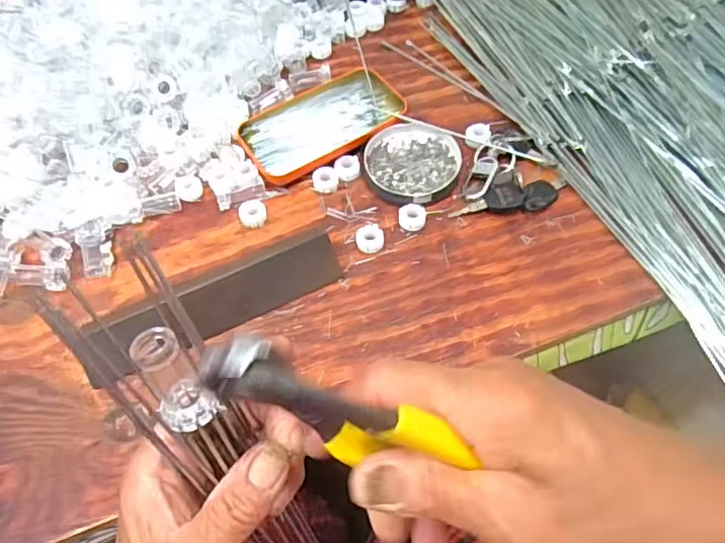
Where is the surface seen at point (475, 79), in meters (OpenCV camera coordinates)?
(0.107, -0.182, 0.537)

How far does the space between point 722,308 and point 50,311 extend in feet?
1.64

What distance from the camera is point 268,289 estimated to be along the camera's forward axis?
1.406 feet

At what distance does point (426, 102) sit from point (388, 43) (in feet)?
0.30

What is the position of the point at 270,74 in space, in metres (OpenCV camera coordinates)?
(-0.087, -0.188, 0.538)

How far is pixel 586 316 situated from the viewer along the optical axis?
0.41 m

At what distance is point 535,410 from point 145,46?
49.0cm

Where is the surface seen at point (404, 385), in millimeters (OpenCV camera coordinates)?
(15, 42, 208)

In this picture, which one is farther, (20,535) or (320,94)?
(320,94)

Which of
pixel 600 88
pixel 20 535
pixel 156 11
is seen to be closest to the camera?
pixel 20 535

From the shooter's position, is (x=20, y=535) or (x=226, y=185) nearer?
(x=20, y=535)

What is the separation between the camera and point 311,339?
1.361ft

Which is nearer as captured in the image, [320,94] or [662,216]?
[662,216]

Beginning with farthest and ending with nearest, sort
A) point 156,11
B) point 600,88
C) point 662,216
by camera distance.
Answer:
point 156,11, point 600,88, point 662,216

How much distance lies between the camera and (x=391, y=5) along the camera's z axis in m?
0.60

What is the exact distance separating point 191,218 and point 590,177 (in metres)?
0.34

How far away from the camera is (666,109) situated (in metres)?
0.47

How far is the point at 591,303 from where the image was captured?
1.379 feet

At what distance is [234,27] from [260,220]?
8.27 inches

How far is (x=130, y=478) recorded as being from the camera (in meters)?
0.24

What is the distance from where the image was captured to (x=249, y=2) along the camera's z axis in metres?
0.55

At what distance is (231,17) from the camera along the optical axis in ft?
1.79

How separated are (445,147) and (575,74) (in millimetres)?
139
